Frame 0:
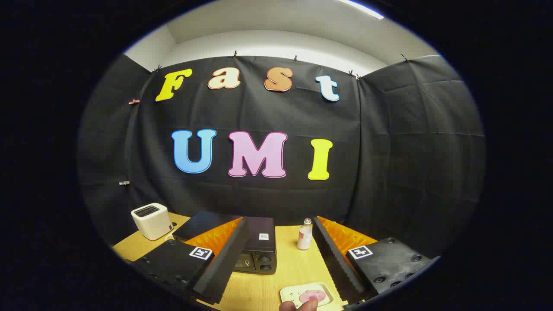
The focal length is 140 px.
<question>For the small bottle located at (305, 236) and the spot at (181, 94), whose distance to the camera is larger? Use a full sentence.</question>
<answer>Ranking the small bottle located at (305, 236) and the spot at (181, 94) by depth, the farther comes out as the spot at (181, 94).</answer>
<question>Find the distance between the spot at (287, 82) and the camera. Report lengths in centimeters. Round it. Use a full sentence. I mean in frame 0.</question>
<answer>The spot at (287, 82) lies at roughly 88 centimetres from the camera.</answer>
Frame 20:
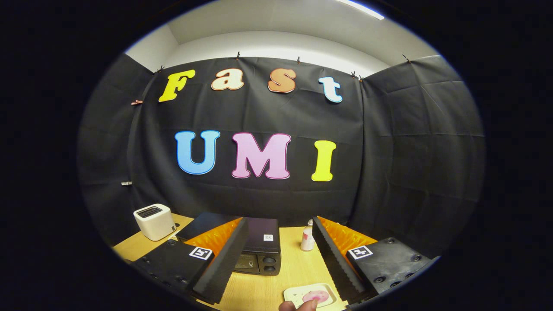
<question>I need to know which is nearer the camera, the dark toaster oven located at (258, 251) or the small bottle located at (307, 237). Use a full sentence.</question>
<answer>Comparing how far the dark toaster oven located at (258, 251) and the small bottle located at (307, 237) are from the camera, the nearer is the dark toaster oven.</answer>
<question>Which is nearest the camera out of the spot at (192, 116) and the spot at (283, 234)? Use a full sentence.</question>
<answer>Looking at the spot at (192, 116) and the spot at (283, 234), what sits nearer the lens is the spot at (283, 234).</answer>
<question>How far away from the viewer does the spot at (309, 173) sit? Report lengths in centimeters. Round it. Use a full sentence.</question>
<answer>The spot at (309, 173) appears at a camera distance of 90 centimetres.</answer>
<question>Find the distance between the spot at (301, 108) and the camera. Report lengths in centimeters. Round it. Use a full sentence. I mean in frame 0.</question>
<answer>The spot at (301, 108) lies at roughly 89 centimetres from the camera.</answer>
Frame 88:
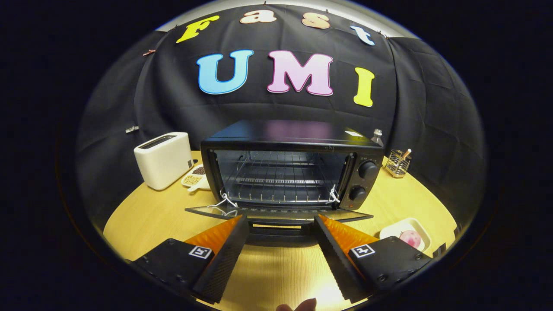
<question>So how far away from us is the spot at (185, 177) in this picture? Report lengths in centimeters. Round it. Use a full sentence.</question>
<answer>The distance between the lens and the spot at (185, 177) is 43 centimetres.</answer>
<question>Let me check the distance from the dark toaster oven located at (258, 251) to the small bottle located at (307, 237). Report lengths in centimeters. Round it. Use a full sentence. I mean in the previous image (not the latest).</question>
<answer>distance from the dark toaster oven located at (258, 251) to the small bottle located at (307, 237) is roughly 28 centimetres</answer>
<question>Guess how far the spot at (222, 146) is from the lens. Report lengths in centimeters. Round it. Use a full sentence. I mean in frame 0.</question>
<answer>The distance from the camera to the spot at (222, 146) is 83 centimetres.</answer>
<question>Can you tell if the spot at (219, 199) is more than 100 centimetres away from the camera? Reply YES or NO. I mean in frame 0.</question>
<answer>NO</answer>
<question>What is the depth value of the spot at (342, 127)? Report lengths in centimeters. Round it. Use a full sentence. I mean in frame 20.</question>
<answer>Relative to the camera, the spot at (342, 127) sits at a depth of 93 centimetres.</answer>
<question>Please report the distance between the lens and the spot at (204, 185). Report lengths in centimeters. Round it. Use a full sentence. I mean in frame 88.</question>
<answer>In camera coordinates, the spot at (204, 185) has a depth of 40 centimetres.</answer>
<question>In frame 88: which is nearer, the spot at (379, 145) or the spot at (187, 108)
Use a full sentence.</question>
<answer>When the spot at (379, 145) and the spot at (187, 108) are compared by distance to the camera, the closer is the spot at (379, 145).</answer>
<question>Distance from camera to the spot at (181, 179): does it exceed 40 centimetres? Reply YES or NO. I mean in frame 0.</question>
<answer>YES</answer>
